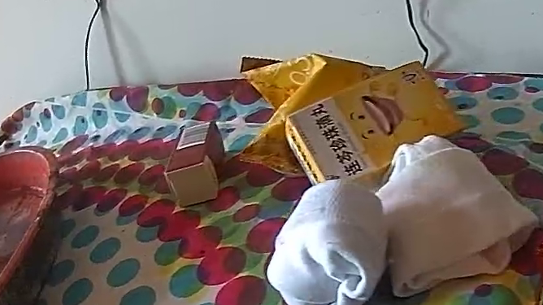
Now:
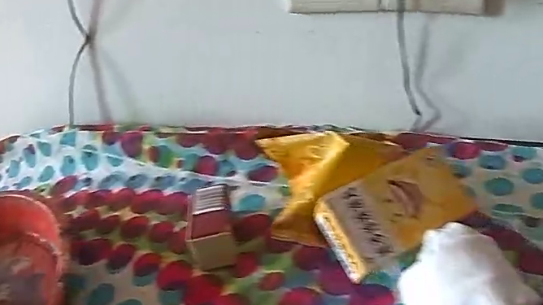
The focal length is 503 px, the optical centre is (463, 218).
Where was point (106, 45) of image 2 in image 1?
[116, 9]
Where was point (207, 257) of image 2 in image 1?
[187, 192]
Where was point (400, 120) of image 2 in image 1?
[407, 58]
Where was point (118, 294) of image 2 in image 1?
[100, 233]
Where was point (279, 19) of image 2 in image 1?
out of view
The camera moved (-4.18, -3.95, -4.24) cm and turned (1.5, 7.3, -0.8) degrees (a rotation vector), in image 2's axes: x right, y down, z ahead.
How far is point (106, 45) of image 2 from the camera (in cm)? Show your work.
Match in image 1: (116, 9)
Lens distortion: too large to triangulate
Depth ≈ 41.4 cm
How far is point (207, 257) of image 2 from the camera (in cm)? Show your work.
Match in image 1: (187, 192)
Lens distortion: too large to triangulate
Depth ≈ 30.8 cm
